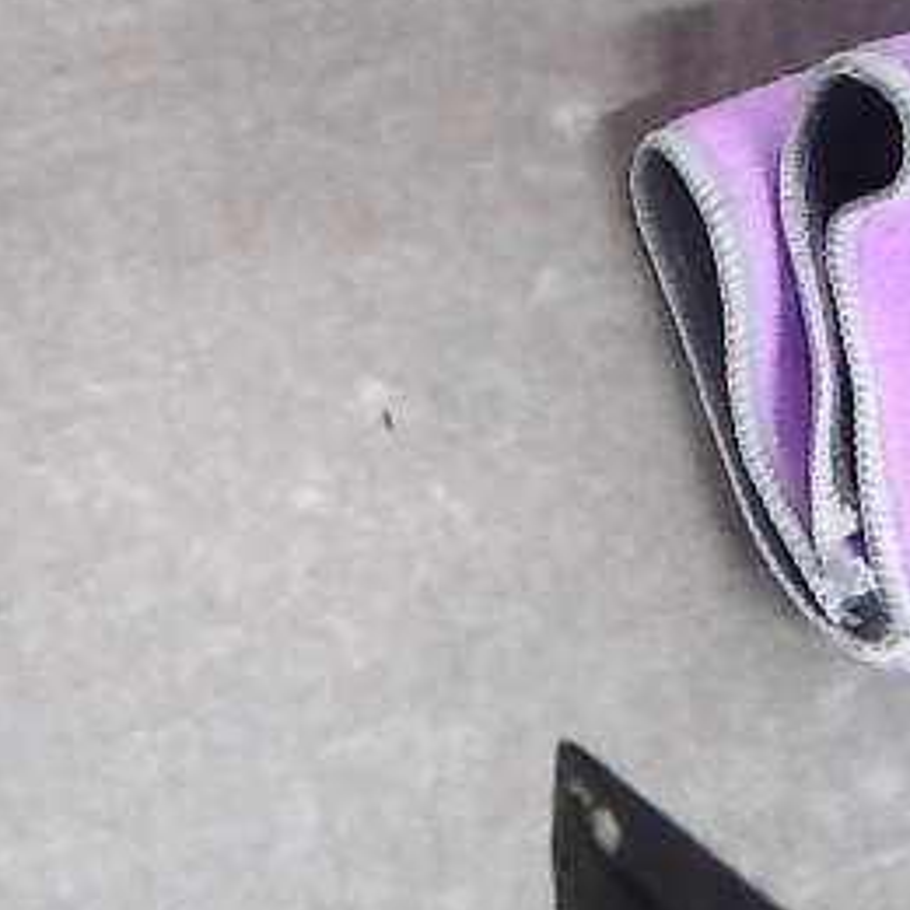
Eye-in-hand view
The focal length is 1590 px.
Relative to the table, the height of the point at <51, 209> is 0.0 inches.
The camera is 11.0 inches above the table.
